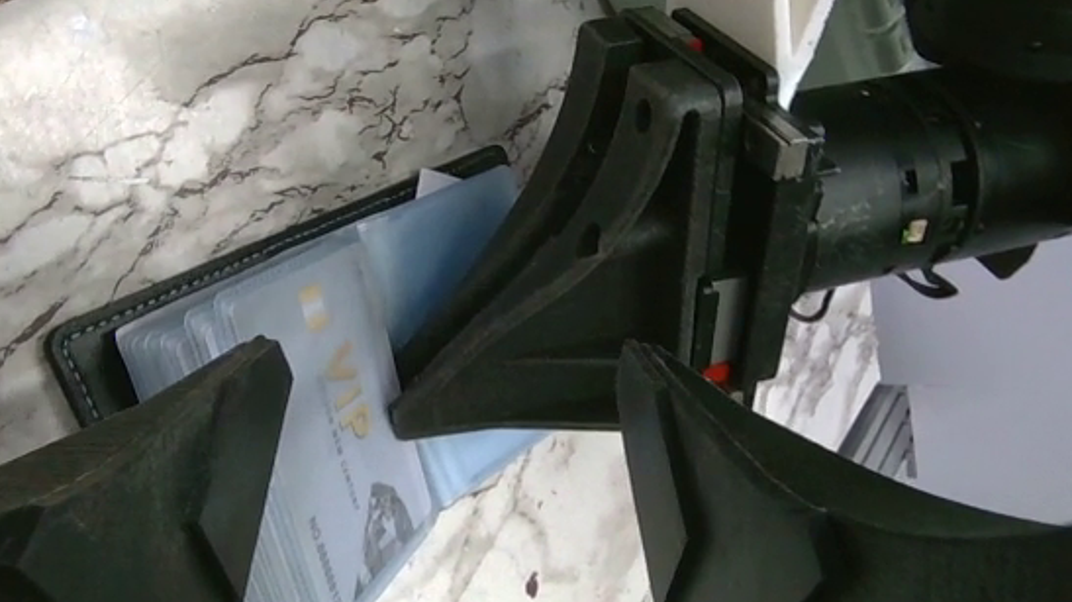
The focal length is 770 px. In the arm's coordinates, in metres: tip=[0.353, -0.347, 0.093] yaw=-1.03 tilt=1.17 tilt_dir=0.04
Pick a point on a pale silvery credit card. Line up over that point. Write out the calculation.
Pale silvery credit card: pixel (349, 485)
Spot straight below the gripper: (240, 350)
Error right in the picture ≈ 0.022 m
Error up in the picture ≈ -0.035 m
Picture right, in the arm's axes = (cos(yaw), sin(yaw)) = (cos(-1.03), sin(-1.03)) = (0.515, -0.857)
Picture up, in the arm's axes = (-sin(yaw), cos(yaw)) = (0.857, 0.515)
Move = error right * picture right + error up * picture up = 0.022 * (0.515, -0.857) + (-0.035) * (0.857, 0.515) = (-0.019, -0.037) m
New position = tip + move = (0.353, -0.347) + (-0.019, -0.037) = (0.334, -0.384) m
Length of the move = sqrt((-0.019)^2 + (-0.037)^2) = 0.042 m
Lined up to begin with (within 0.02 m)? 0.042 >= 0.02, so no
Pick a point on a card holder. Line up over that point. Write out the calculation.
Card holder: pixel (83, 357)
Spot straight below the gripper: (240, 350)
Error right in the picture ≈ -0.041 m
Error up in the picture ≈ 0.000 m
Picture right, in the arm's axes = (cos(yaw), sin(yaw)) = (cos(-1.03), sin(-1.03)) = (0.515, -0.857)
Picture up, in the arm's axes = (-sin(yaw), cos(yaw)) = (0.857, 0.515)
Move = error right * picture right + error up * picture up = -0.041 * (0.515, -0.857) + 0.000 * (0.857, 0.515) = (-0.021, 0.035) m
New position = tip + move = (0.353, -0.347) + (-0.021, 0.035) = (0.332, -0.312) m
Length of the move = sqrt((-0.021)^2 + 0.035^2) = 0.041 m
Lined up to begin with (within 0.02 m)? 0.041 >= 0.02, so no
